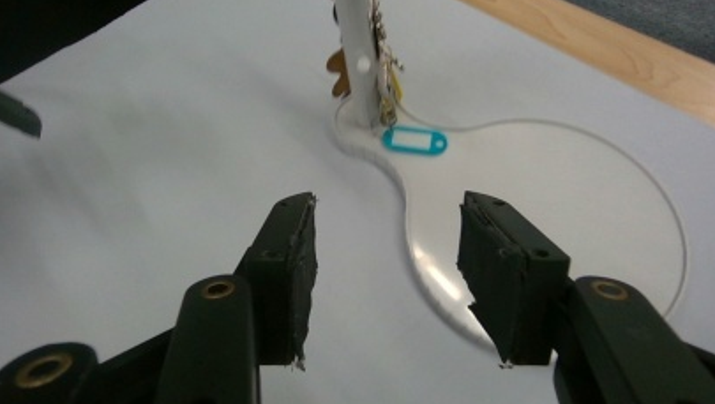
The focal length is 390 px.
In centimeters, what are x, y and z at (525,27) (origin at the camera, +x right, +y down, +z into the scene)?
(16.6, -17.3, 37.7)

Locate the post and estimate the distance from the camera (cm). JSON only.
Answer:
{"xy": [359, 57], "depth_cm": 24.1}

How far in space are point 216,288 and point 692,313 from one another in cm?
27.2

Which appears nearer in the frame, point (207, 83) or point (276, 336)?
point (276, 336)

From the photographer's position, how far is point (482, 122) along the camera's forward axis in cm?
30.4

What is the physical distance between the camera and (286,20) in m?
0.394

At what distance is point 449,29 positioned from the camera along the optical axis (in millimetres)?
359

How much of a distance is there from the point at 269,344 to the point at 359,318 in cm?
17.6

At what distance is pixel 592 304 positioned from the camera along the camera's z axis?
6.3cm

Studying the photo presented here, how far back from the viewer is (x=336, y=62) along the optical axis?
0.264m

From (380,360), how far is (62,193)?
299mm

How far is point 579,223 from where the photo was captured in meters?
0.246

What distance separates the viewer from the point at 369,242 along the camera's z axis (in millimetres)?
268

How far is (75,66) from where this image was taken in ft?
1.325

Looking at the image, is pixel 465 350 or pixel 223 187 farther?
pixel 223 187

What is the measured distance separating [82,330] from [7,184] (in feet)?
0.572

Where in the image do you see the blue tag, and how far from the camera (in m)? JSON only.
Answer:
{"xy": [413, 142], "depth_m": 0.289}

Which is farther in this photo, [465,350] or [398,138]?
[398,138]

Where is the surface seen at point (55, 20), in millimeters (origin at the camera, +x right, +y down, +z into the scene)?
(-348, -210, 437)
